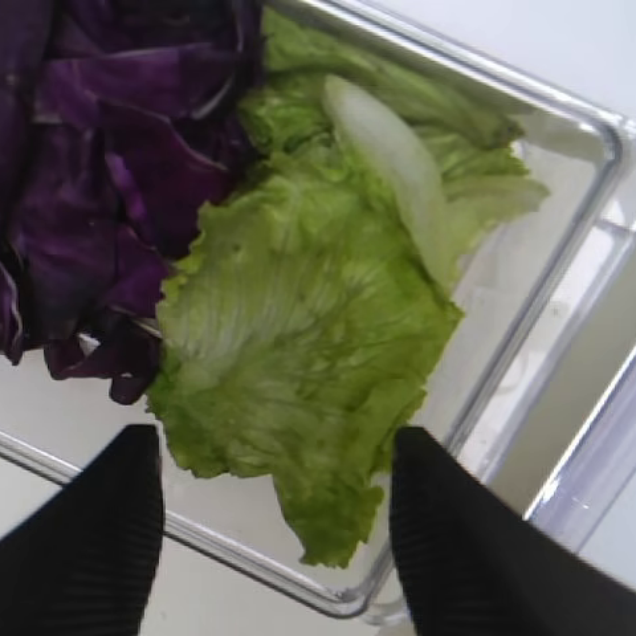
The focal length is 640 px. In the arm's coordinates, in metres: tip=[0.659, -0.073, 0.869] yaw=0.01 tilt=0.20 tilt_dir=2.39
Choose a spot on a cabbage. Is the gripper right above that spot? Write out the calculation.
Cabbage: at (24, 174)
Where the gripper would land: (307, 366)
Gap right in the image ≈ -0.078 m
Gap up in the image ≈ 0.051 m
Image right, in the arm's axes = (cos(yaw), sin(yaw)) = (cos(0.01), sin(0.01)) = (1.000, 0.010)
Image up, in the arm's axes = (-sin(yaw), cos(yaw)) = (-0.010, 1.000)
Move = gap right × image right + gap up × image up = -0.078 × (1.000, 0.010) + 0.051 × (-0.010, 1.000) = (-0.079, 0.050) m
New position = tip + move = (0.659, -0.073) + (-0.079, 0.050) = (0.580, -0.023) m
Distance to move = √((-0.079)² + 0.050²) = 0.093 m
Lined up (within 0.02 m)? 0.093 ≥ 0.02, so no
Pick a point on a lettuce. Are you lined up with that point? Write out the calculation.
Lettuce: at (301, 319)
Where the gripper would land: (307, 366)
Gap right in the image ≈ -0.002 m
Gap up in the image ≈ 0.013 m
Image right, in the arm's axes = (cos(yaw), sin(yaw)) = (cos(0.01), sin(0.01)) = (1.000, 0.010)
Image up, in the arm's axes = (-sin(yaw), cos(yaw)) = (-0.010, 1.000)
Move = gap right × image right + gap up × image up = -0.002 × (1.000, 0.010) + 0.013 × (-0.010, 1.000) = (-0.002, 0.013) m
New position = tip + move = (0.659, -0.073) + (-0.002, 0.013) = (0.657, -0.060) m
Distance to move = √((-0.002)² + 0.013²) = 0.013 m
Lined up (within 0.02 m)? 0.013 < 0.02, so yes
